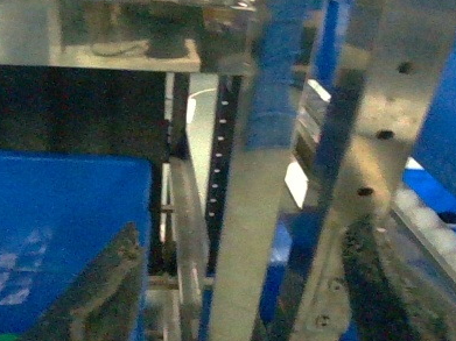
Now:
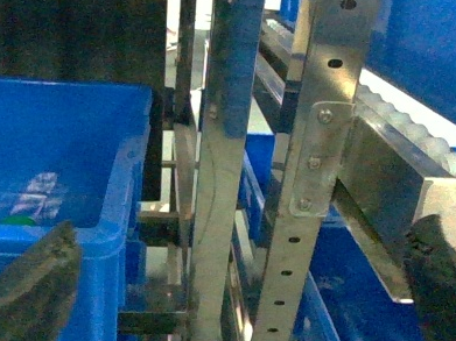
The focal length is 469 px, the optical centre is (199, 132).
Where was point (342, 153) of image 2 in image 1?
hidden
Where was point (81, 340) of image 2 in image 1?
out of view
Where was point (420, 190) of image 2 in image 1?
out of view
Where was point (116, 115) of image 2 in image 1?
[112, 192]
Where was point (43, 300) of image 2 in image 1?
on the gripper
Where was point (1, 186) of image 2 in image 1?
out of view
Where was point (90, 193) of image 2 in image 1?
hidden
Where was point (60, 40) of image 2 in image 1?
[50, 112]
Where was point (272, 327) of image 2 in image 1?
out of view
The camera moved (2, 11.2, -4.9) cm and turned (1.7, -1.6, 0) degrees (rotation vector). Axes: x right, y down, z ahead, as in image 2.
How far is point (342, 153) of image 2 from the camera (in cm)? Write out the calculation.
Match in image 1: hidden, so can't triangulate
Estimated depth ~ 42.9 cm
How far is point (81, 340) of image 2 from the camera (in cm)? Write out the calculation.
Match in image 1: out of view, so can't triangulate
Estimated depth ~ 34.4 cm
